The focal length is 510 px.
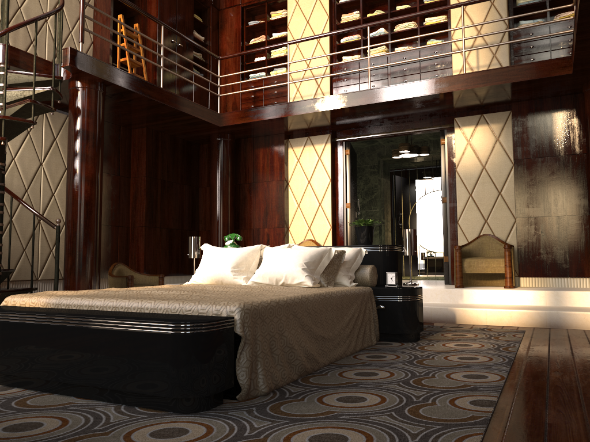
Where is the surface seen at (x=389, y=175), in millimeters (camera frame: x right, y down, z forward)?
(1473, -707, 7991)

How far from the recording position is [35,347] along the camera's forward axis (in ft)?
6.94

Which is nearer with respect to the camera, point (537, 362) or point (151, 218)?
point (537, 362)

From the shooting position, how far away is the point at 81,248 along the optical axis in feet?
14.8

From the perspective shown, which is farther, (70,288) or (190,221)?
(190,221)

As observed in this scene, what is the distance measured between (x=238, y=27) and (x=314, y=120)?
2210mm

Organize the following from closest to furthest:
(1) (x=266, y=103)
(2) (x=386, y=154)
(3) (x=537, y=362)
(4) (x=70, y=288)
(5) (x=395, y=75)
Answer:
(3) (x=537, y=362) → (4) (x=70, y=288) → (5) (x=395, y=75) → (1) (x=266, y=103) → (2) (x=386, y=154)

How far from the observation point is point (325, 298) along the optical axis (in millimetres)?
2681

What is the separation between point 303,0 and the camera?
669cm

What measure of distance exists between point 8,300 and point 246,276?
139 centimetres

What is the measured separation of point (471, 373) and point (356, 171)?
4967mm

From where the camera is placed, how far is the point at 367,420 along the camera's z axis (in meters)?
1.71

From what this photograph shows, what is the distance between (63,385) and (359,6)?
6.04 meters

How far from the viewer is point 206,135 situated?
6.68 m

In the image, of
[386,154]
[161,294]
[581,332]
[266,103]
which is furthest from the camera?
[386,154]

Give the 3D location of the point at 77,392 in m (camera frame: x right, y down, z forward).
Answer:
(-0.86, 0.68, 2.03)

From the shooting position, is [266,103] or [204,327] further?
[266,103]

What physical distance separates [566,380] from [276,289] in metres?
1.48

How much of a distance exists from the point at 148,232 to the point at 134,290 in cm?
370

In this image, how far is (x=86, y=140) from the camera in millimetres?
4596

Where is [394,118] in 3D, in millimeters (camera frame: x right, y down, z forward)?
(1158, -1191, 5952)

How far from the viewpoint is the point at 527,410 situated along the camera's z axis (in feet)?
6.02

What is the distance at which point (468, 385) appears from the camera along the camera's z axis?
2185 mm
